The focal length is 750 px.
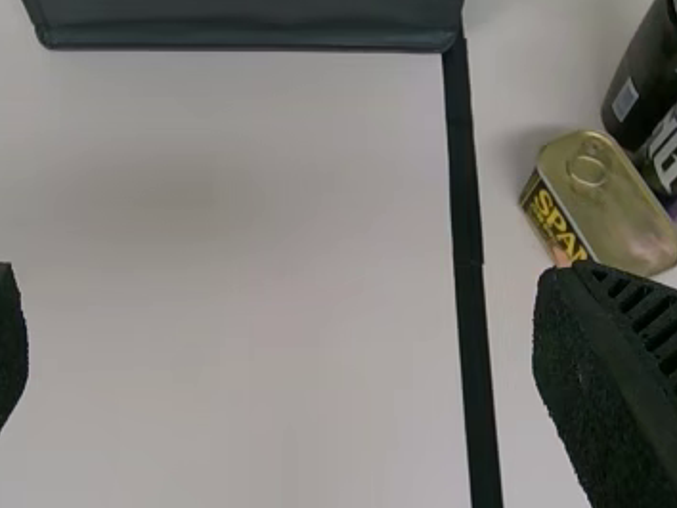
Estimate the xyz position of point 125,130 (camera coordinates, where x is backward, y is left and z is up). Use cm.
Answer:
(-49.8, 14.2, 8.2)

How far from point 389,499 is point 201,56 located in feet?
1.05

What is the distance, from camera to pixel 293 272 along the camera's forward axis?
1.520 feet

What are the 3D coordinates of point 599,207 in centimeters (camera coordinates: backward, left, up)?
(-43.9, -15.3, 2.8)

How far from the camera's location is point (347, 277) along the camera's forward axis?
0.46 metres

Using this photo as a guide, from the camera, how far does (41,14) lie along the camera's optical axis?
1.622 ft

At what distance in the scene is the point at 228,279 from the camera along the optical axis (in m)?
0.46

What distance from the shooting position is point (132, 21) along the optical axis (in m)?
0.50

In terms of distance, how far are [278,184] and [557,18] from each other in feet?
0.82

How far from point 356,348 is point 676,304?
1.161 feet

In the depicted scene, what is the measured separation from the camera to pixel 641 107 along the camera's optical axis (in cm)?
47.1

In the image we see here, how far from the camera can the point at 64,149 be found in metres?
0.49

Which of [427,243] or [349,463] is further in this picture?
[427,243]

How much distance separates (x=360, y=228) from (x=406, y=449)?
0.457 feet

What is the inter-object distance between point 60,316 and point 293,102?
8.13 inches

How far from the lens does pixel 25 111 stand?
499 mm

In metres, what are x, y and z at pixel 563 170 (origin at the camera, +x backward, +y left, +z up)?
(-0.449, -0.134, 0.050)

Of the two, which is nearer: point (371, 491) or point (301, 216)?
point (371, 491)

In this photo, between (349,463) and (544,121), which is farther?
(544,121)

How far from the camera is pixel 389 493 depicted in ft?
1.36

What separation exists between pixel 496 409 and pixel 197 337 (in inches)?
7.03
